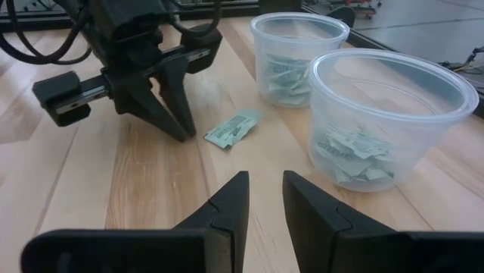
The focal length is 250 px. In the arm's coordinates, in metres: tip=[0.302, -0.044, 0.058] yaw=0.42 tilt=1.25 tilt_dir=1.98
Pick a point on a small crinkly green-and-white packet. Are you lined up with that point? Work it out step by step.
Small crinkly green-and-white packet: pixel (224, 136)
Going straight down, the gripper lands at: (254, 265)
Gap right in the image ~ -0.028 m
Gap up in the image ~ 0.129 m
Image right, in the arm's axes = (cos(yaw), sin(yaw)) = (cos(0.42), sin(0.42)) = (0.913, 0.408)
Image up, in the arm's axes = (-sin(yaw), cos(yaw)) = (-0.408, 0.913)
Move = gap right * image right + gap up * image up = -0.028 * (0.913, 0.408) + 0.129 * (-0.408, 0.913) = (-0.078, 0.106) m
Target = tip + move = (0.302, -0.044) + (-0.078, 0.106) = (0.224, 0.062) m
Length of the move = sqrt((-0.078)**2 + 0.106**2) = 0.132 m
Lined up (within 0.02 m)? 0.132 >= 0.02, so no
